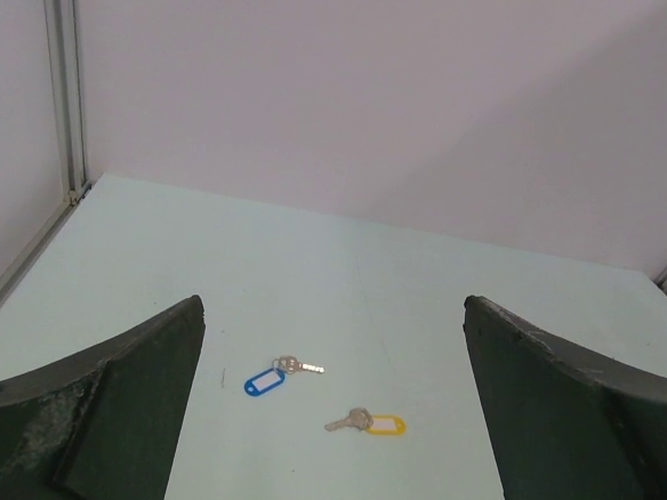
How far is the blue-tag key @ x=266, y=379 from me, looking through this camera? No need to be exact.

Roughly 49 centimeters

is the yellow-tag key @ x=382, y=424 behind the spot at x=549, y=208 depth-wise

Nope

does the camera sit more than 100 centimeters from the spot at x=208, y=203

Nope

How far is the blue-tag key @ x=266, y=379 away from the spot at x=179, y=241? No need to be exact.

Roughly 26 centimeters

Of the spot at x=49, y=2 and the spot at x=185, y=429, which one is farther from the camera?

The spot at x=49, y=2

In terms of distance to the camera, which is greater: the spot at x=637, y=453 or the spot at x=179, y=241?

The spot at x=179, y=241

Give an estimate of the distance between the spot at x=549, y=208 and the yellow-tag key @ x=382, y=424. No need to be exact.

Roughly 58 centimeters

